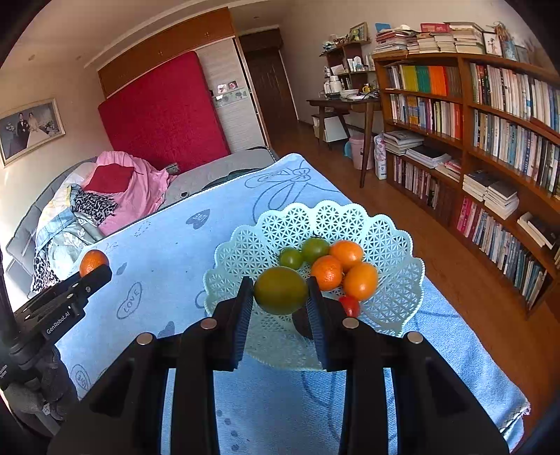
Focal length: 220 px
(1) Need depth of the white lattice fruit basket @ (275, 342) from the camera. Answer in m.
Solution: 0.173 meters.
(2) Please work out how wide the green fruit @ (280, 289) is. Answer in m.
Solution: 0.028 meters.
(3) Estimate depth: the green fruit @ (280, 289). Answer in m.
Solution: 0.109 meters.
